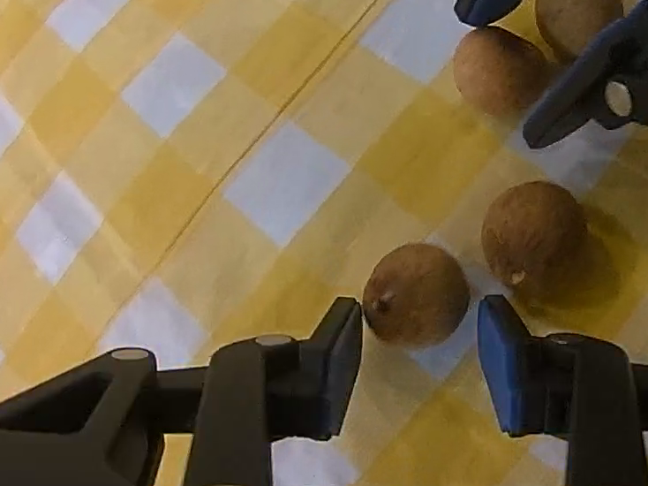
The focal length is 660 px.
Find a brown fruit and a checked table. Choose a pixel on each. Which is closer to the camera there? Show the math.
Brown fruit: at (418, 295), depth ≈ 15.3 cm
Checked table: at (109, 8), depth ≈ 22.0 cm
Comparison: 15.3 < 22.0
Closer to the camera: brown fruit
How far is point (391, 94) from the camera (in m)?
0.19
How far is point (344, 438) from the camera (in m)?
0.16
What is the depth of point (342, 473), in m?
0.16
